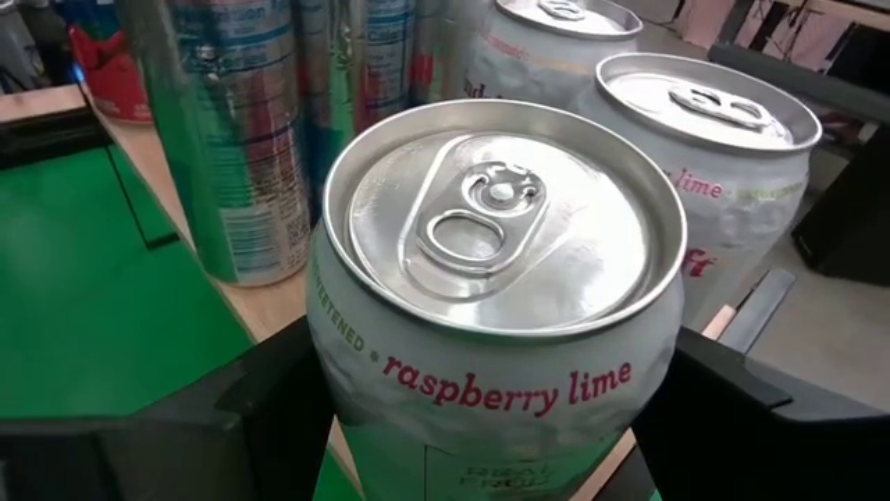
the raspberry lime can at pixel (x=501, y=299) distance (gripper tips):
47 millimetres.
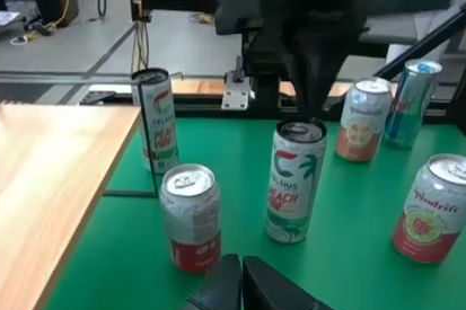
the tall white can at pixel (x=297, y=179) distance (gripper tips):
306 millimetres.
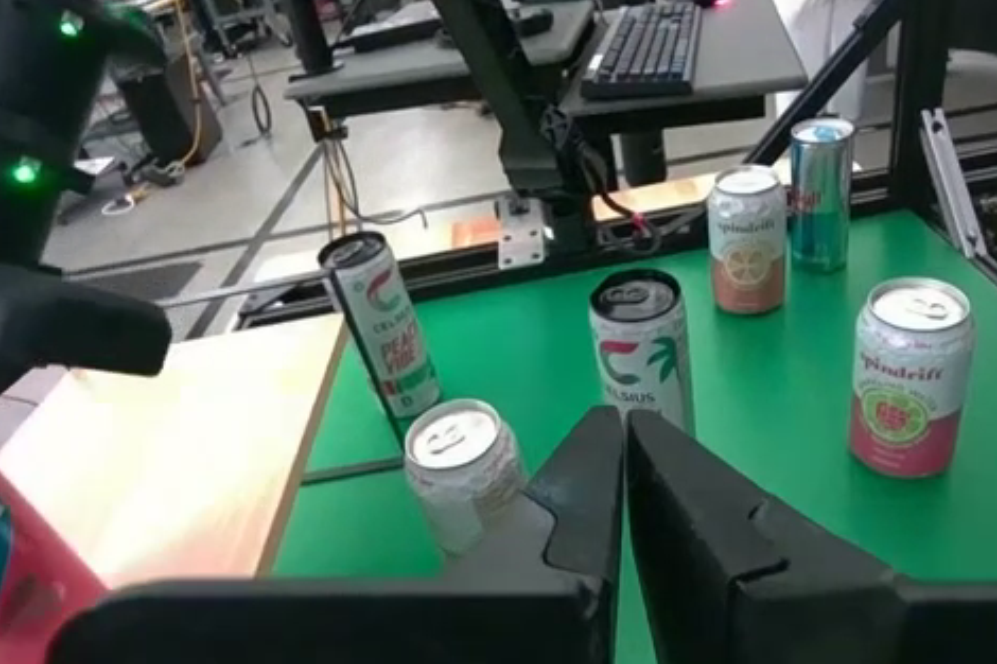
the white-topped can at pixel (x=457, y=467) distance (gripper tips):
272 millimetres.
